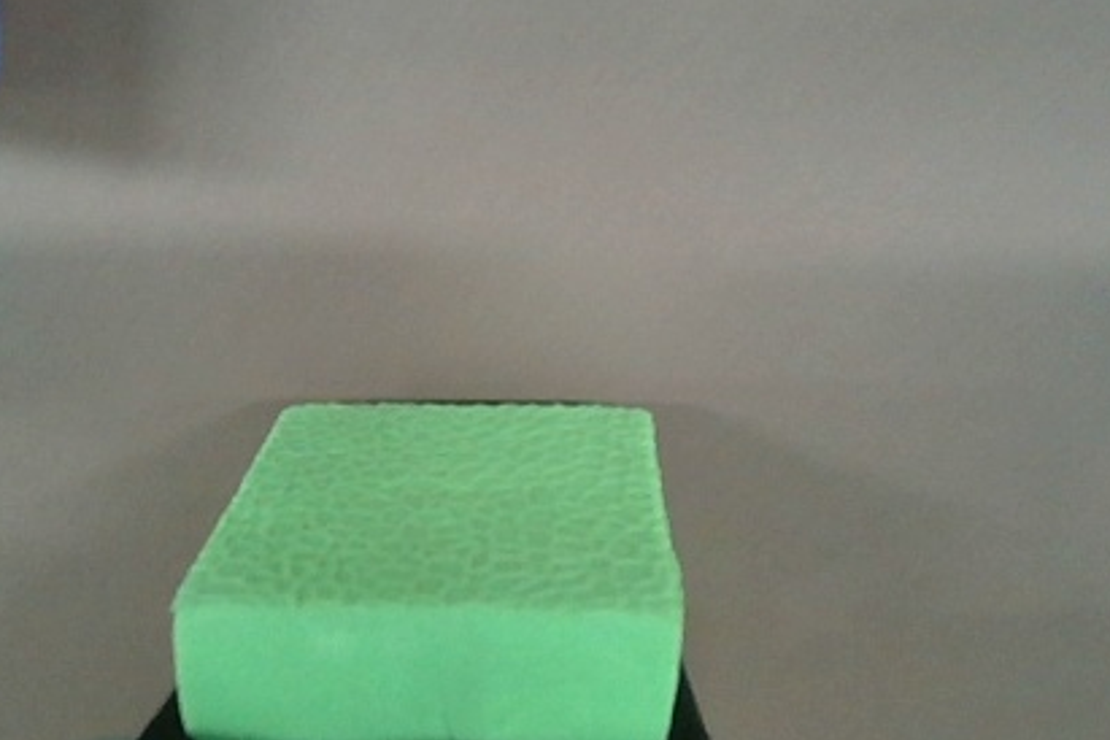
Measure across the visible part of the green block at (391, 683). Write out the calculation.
Real span ≈ 5.6 cm
Opposite edges: (179, 683), (676, 683)
Span in pixels = 676 − 179 = 497 px
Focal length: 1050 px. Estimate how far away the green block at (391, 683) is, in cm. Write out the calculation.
Distance = focal length × real span ÷ span in pixels = 1050 × 5.6 ÷ 497 = 11.8 cm
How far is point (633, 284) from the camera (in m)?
0.17
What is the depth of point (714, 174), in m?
0.17
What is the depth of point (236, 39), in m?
0.17
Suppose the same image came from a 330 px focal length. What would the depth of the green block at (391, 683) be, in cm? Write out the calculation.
Distance = focal length × real span ÷ span in pixels = 330 × 5.6 ÷ 497 = 3.7 cm
